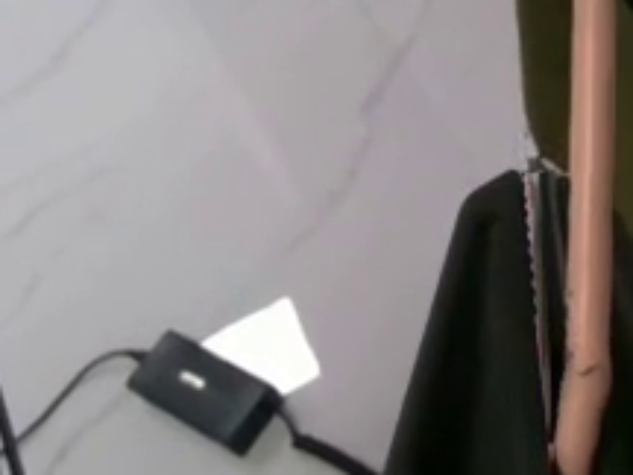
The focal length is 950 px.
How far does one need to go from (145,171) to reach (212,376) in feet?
1.611

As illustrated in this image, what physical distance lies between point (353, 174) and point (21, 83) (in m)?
0.789

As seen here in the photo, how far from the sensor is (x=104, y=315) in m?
1.497

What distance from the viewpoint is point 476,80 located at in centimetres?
152.6

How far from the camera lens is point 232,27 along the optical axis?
5.993ft

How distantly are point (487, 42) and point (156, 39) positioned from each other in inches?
26.16

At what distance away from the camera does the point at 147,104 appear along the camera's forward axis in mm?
1766

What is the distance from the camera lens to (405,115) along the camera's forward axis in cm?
153.3

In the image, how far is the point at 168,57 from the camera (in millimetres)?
1833

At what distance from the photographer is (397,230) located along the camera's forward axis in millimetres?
1395

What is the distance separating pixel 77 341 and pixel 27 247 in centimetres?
24.1

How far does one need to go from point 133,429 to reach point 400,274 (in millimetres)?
422

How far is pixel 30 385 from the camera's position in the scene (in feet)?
4.796

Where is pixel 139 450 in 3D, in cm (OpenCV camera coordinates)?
(-23.2, 28.6, 132.4)

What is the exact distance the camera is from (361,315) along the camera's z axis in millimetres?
1329

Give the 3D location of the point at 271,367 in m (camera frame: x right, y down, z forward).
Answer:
(-0.057, 0.179, 1.329)

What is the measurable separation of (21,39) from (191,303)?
0.871 meters

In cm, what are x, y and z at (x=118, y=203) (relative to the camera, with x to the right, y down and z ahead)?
(-31.8, -5.6, 163.2)
